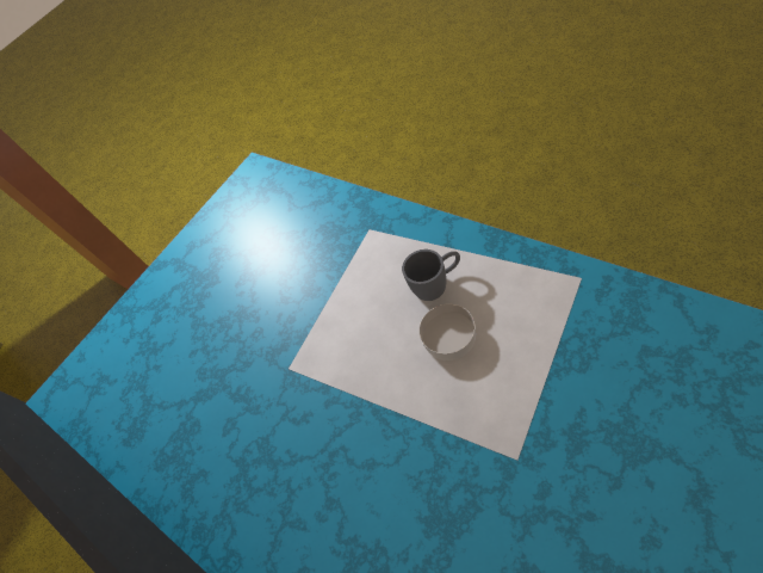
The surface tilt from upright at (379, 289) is 90°.
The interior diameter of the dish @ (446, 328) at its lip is 104 millimetres.
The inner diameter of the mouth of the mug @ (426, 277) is 73 millimetres.
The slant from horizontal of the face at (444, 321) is 1°.
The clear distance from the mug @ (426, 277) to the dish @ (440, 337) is 32 millimetres.
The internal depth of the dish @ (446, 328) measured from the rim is 28 millimetres.
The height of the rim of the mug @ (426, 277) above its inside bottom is 74 millimetres.
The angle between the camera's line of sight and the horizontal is 53°.
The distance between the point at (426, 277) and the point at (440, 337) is 149 millimetres.
